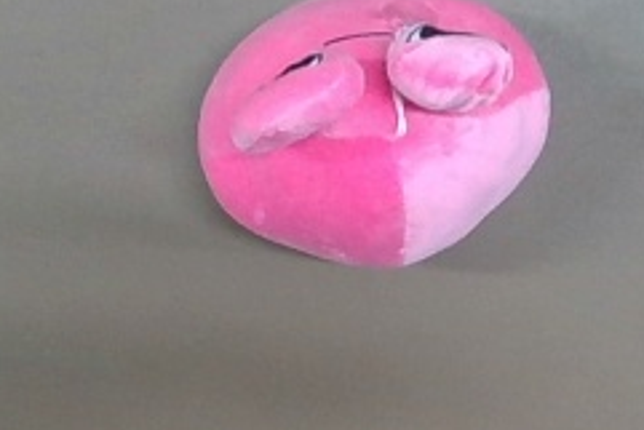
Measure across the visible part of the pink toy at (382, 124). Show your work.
Actual span: about 16.9 cm
Edges: (220, 70), (526, 172)
Span in the image = sqrt((526 - 220)^2 + (172 - 70)^2) = 323 px
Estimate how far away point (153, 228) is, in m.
0.64
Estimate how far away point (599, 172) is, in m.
0.64
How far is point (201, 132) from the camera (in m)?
0.56
